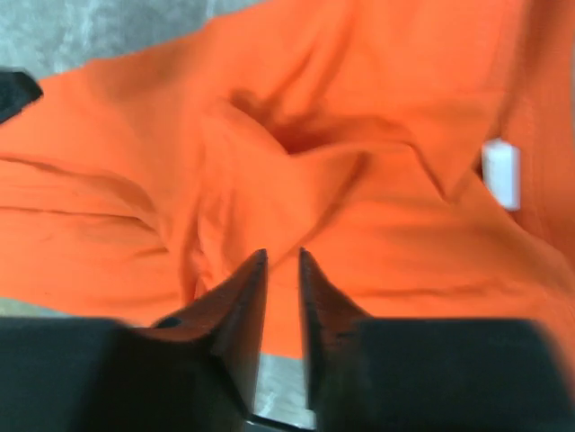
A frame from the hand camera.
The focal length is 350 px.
<question>Tool tip moves 30mm along its heading. Still short of the orange cloth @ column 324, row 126 afterwards? Reply YES or NO.</question>
<answer>YES</answer>
<question>How far is the small white tag in front of your fingers, counting only the direction they point (mm)?</question>
<answer>27</answer>
<question>Right or left: which way to slide the gripper toward the small white tag?</question>
<answer>right</answer>
<question>How far left or right of the fingertips is the orange cloth (mm)?</question>
<answer>right by 20</answer>
